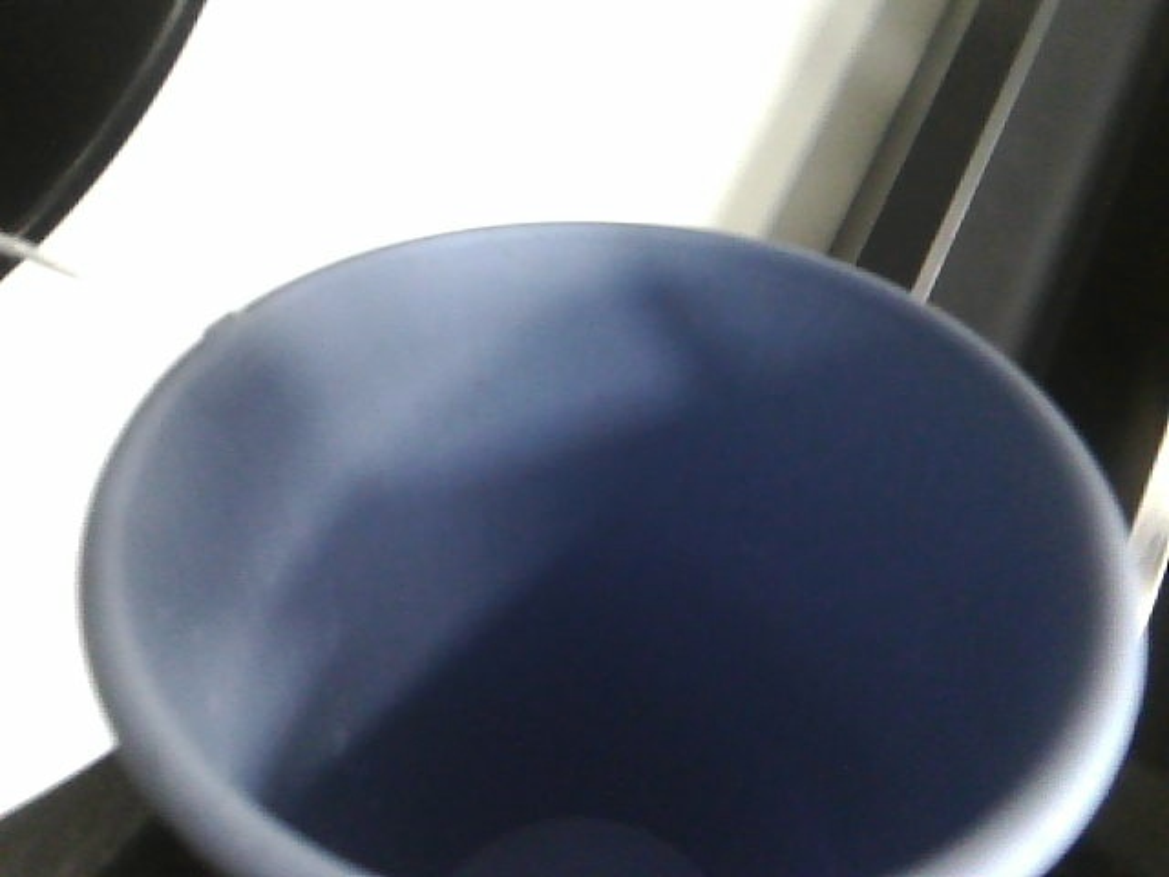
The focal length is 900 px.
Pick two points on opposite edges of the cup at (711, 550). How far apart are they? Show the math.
Real size ≈ 8.0 cm
Opposite edges: (84, 550), (1124, 550)
Apparent size = 1124 − 84 = 1040 px
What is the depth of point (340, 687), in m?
0.109
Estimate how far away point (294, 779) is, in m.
0.098
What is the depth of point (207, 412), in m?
0.085
